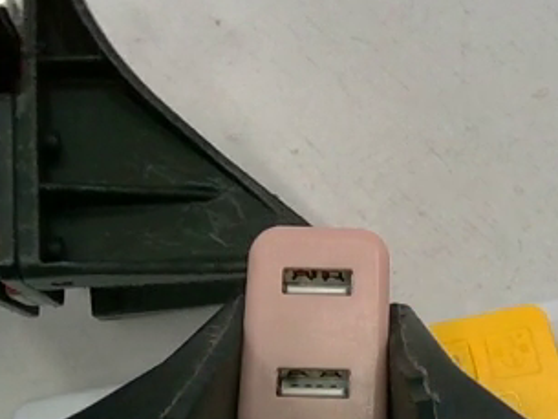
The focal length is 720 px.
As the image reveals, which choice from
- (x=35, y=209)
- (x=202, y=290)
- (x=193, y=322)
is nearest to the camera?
(x=35, y=209)

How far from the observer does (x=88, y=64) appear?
0.208 metres

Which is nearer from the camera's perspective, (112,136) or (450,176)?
(112,136)

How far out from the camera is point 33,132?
7.81 inches

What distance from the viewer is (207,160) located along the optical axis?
0.696 feet

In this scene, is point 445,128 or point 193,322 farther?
point 445,128

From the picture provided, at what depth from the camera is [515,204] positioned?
303 mm

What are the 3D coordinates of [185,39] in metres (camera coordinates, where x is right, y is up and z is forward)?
(-0.048, 0.089, 0.386)

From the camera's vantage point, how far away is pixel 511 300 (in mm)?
283

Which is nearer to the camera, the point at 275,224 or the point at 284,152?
the point at 275,224

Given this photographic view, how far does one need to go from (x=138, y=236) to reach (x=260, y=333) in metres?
0.090

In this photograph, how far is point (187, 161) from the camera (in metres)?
0.211

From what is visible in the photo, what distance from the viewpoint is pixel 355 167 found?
0.328 m

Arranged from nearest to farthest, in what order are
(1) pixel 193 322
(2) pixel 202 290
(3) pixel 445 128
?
(2) pixel 202 290, (1) pixel 193 322, (3) pixel 445 128

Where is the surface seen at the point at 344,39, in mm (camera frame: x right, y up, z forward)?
(34, 86, 366)

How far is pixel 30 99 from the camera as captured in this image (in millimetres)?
202

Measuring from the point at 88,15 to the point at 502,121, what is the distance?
19.4cm

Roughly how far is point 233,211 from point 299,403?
97mm

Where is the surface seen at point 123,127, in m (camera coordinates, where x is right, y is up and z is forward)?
(-0.044, 0.023, 0.210)

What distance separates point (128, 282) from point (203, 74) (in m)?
0.188

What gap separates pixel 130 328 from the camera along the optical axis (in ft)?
1.020

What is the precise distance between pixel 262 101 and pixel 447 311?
140mm

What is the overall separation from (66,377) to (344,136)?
162 millimetres
